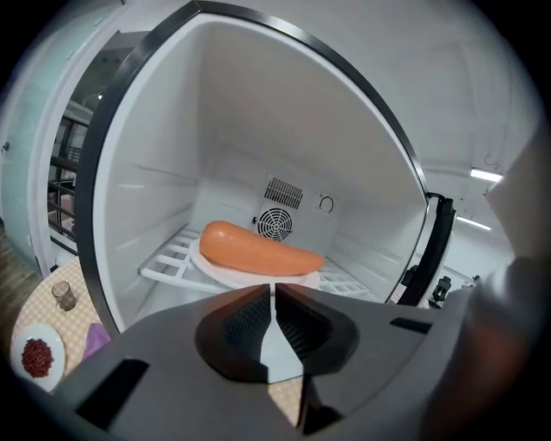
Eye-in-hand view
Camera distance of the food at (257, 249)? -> 13.2 cm
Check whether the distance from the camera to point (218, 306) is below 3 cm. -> no
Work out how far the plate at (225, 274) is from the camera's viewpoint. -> 12.0 cm
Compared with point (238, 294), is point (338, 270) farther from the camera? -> yes
